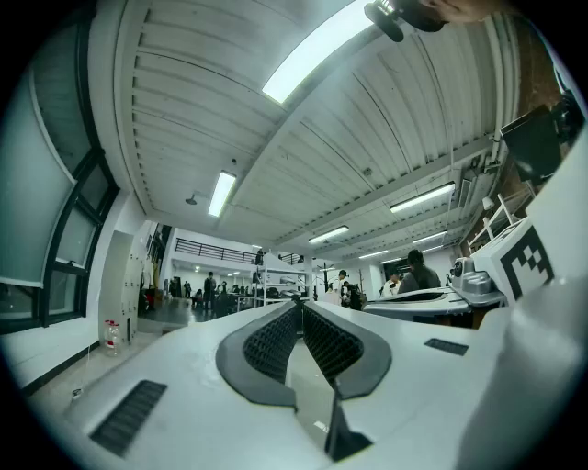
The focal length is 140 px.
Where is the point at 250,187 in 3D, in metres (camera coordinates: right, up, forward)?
(-0.774, 0.783, 2.192)

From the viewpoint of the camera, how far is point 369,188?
220.3 centimetres

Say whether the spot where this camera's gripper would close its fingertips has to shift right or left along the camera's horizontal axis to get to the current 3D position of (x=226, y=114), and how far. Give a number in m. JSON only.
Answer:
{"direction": "left", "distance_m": 0.729}

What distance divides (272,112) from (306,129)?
1.348 ft

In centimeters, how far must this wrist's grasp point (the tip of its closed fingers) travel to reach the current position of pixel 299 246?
427.0

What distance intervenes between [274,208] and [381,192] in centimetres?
205.5

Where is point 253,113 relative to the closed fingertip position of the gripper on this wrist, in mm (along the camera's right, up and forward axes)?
(-448, 1280, 997)

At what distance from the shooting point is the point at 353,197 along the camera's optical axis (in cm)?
246.7

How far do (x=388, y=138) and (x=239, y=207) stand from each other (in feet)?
9.06

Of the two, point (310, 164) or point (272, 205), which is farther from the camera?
point (272, 205)

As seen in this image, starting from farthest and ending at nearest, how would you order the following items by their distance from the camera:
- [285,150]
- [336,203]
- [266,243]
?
[266,243] > [336,203] > [285,150]

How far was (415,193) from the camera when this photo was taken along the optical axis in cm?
216.4

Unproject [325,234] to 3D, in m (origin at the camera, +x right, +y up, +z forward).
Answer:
(0.683, -0.002, 3.236)

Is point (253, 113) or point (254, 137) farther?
point (254, 137)

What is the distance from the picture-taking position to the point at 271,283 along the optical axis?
3515 millimetres

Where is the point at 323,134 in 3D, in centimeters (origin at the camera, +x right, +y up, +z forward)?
(30.9, 114.3, 137.1)

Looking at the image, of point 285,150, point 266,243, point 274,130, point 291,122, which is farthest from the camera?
point 266,243

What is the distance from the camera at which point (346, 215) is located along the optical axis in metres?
2.76

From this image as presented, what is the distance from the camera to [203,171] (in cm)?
174.5

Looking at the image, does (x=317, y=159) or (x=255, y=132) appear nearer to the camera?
(x=255, y=132)

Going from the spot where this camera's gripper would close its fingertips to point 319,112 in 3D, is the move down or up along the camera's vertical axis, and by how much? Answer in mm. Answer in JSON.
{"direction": "up", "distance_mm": 1292}

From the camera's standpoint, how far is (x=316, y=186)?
221.3 centimetres

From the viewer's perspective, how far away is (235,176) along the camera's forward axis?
1.49 m

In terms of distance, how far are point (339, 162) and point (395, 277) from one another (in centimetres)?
248.7

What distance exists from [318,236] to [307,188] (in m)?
1.46

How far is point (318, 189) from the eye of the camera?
2.27 m

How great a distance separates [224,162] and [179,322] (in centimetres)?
363.8
